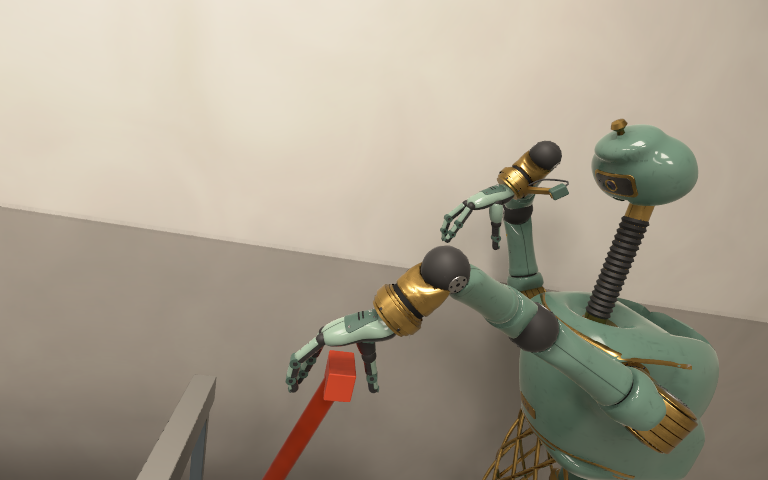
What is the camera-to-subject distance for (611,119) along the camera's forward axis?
955mm

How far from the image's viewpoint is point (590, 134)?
0.959 meters

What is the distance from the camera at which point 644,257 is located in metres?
1.100

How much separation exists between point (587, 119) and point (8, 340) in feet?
5.189

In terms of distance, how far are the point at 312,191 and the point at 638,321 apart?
2.448ft

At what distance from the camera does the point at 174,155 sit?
84.1cm

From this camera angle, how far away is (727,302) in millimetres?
1198

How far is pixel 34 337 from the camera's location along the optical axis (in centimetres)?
92.4

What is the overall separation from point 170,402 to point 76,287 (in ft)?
1.310

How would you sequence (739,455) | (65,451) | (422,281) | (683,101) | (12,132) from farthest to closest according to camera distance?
(739,455)
(65,451)
(683,101)
(12,132)
(422,281)

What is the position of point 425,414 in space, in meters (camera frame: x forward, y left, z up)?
(1.168, -0.133, -0.560)

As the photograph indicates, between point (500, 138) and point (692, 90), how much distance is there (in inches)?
21.03

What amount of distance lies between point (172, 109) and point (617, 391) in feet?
3.265

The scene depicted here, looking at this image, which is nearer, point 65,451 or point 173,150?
point 173,150

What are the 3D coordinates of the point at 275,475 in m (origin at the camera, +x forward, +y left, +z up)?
(0.490, 0.146, -0.317)

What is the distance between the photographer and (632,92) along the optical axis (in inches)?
37.01

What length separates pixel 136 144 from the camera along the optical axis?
0.824m

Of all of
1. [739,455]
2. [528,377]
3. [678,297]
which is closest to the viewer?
[528,377]

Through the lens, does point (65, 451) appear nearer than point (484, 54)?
No

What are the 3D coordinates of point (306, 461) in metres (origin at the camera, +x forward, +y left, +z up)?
(1.162, 0.248, -0.707)

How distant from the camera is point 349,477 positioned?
120.6 cm

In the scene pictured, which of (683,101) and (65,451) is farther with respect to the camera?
(65,451)

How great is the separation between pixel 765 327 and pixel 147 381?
1981mm
